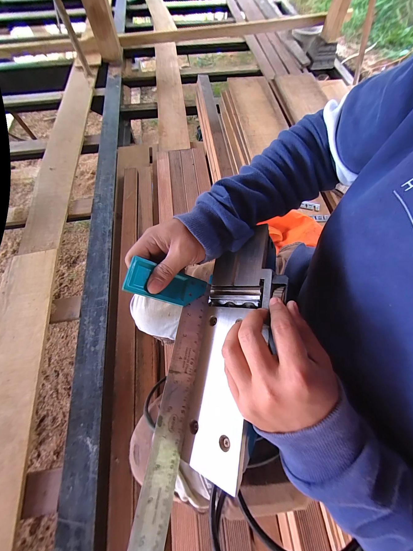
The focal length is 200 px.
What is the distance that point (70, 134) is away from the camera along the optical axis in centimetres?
122.6

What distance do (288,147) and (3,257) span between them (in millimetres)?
2756

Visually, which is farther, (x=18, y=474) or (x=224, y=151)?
(x=224, y=151)

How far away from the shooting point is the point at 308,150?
0.857ft

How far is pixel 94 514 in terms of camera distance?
0.54 meters

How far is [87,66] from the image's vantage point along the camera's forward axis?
1.59 metres

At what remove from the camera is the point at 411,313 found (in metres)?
0.18

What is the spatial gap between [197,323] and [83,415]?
2.079 feet

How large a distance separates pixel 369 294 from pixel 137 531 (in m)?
0.32

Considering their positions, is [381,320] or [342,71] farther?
[342,71]

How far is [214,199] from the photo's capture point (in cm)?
24.1

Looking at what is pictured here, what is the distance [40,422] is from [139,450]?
66.40 inches

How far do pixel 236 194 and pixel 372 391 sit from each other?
0.26 meters

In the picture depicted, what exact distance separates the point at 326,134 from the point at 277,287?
0.21 meters

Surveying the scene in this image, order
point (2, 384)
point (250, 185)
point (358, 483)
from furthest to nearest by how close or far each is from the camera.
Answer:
point (2, 384)
point (250, 185)
point (358, 483)

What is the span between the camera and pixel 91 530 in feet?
1.74

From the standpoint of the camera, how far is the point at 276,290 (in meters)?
0.23

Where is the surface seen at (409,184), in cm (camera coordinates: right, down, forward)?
(18.2, -8.1, 18.0)

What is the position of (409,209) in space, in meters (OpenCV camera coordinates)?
(0.181, -0.059, 0.179)

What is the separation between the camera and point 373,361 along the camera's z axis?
21.7 centimetres

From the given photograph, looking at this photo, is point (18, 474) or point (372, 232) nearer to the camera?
point (372, 232)

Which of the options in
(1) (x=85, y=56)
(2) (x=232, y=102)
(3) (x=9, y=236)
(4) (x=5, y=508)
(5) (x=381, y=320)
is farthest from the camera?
(3) (x=9, y=236)

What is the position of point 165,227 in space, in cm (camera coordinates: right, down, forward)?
(-4.7, -5.6, 23.4)
